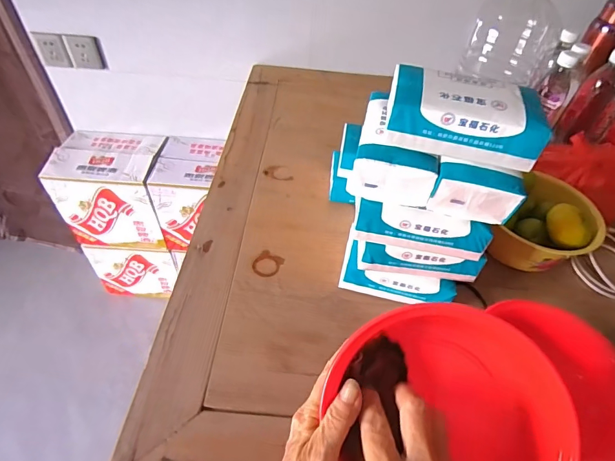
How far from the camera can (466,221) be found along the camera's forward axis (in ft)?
1.480

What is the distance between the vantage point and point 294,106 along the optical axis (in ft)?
2.999

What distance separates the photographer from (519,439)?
0.294 meters

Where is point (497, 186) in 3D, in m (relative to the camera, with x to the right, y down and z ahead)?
(0.199, -0.046, 0.405)

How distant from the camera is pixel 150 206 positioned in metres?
1.161

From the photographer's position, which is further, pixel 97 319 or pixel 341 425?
pixel 97 319

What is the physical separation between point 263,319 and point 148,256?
3.112 ft

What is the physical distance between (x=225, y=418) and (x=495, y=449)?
0.290m

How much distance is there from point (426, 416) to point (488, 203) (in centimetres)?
24.9

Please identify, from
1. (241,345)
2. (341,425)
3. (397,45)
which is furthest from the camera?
(397,45)

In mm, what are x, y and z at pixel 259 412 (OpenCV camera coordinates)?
(-57, 217, 462)

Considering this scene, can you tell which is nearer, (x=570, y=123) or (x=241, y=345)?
(x=241, y=345)

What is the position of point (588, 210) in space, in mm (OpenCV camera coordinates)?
(430, -30, 594)

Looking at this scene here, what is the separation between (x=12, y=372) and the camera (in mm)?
1418

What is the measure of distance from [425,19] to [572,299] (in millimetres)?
1209

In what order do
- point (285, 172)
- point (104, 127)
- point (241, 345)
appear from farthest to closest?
point (104, 127) → point (285, 172) → point (241, 345)

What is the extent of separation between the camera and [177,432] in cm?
43.2

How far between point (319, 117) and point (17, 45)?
890 millimetres

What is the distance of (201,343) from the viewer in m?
0.508

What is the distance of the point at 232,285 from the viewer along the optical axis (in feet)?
1.867

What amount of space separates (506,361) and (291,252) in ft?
1.221

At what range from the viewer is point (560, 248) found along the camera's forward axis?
1.911 feet

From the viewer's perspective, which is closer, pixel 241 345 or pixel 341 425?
pixel 341 425
